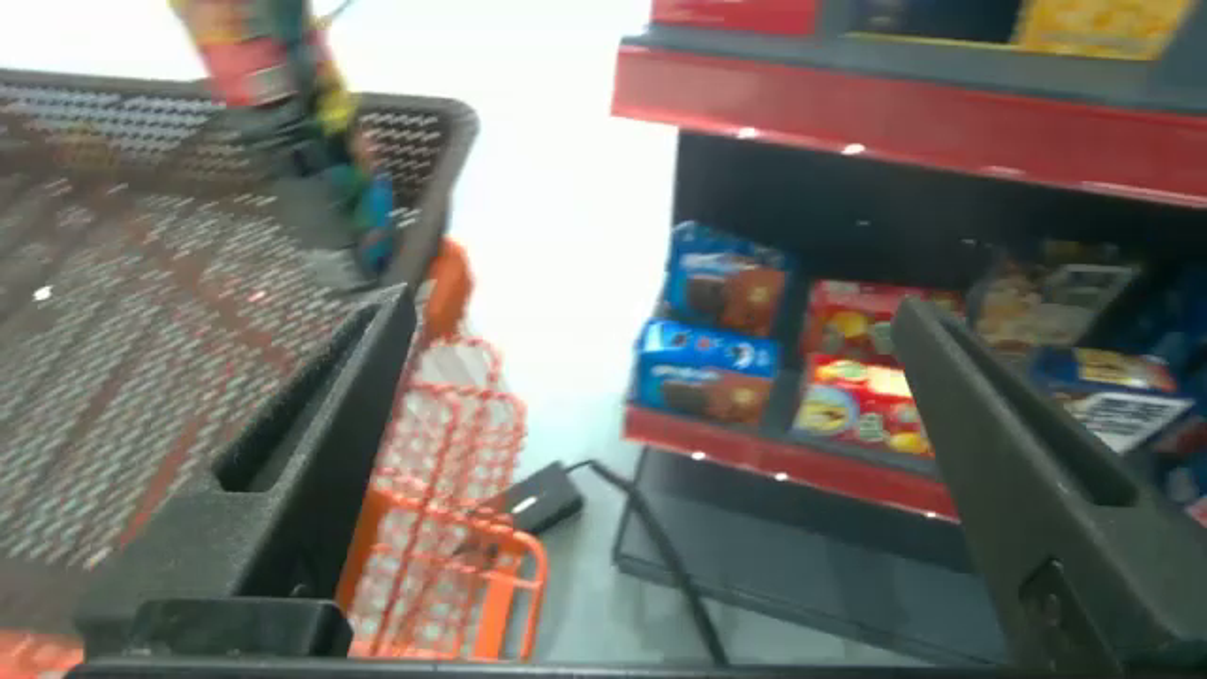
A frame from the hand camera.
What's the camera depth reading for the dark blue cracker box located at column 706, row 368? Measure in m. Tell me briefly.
About 0.573 m.
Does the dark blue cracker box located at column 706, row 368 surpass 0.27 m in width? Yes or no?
No.
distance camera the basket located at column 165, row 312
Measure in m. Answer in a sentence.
That's 0.385 m.
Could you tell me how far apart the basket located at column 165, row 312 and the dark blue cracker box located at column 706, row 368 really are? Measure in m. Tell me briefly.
Just about 0.418 m.
